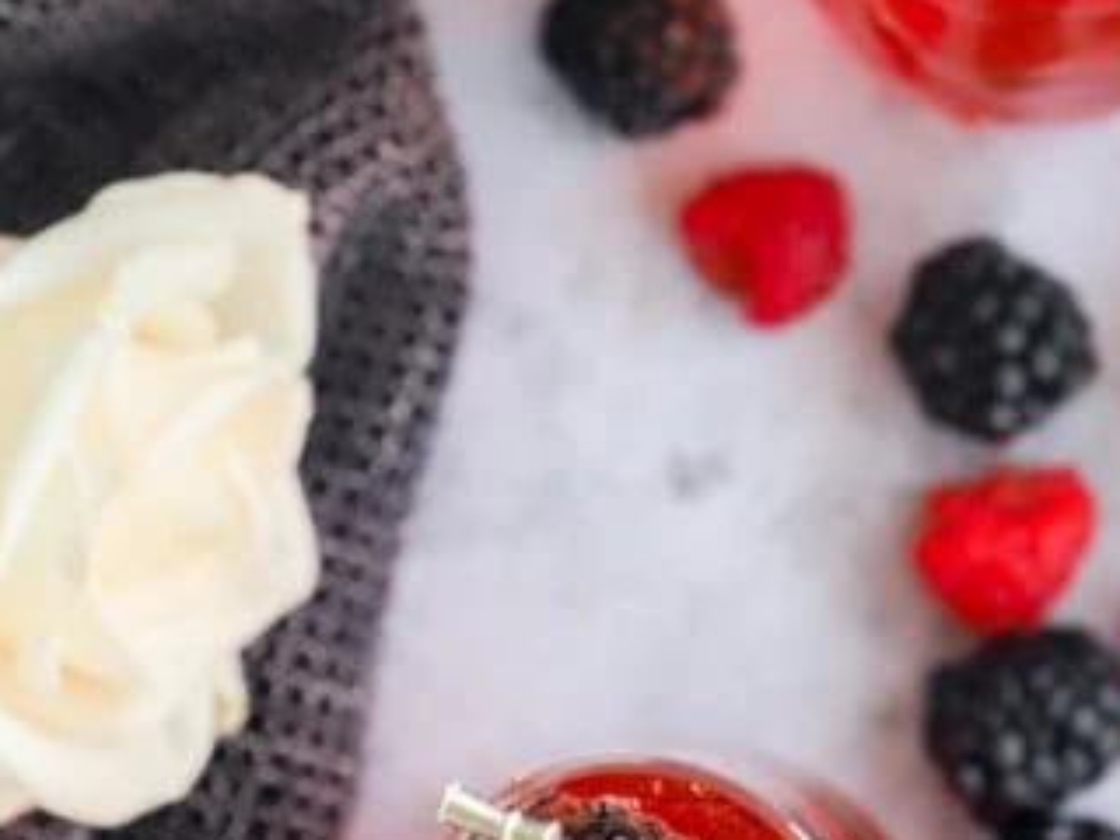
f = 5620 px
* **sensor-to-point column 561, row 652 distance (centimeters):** 58.4
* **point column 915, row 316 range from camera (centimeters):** 58.1
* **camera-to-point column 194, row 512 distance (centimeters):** 52.6
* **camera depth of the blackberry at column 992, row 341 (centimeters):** 57.4
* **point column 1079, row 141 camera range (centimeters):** 59.1
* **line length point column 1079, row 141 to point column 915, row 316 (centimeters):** 2.7
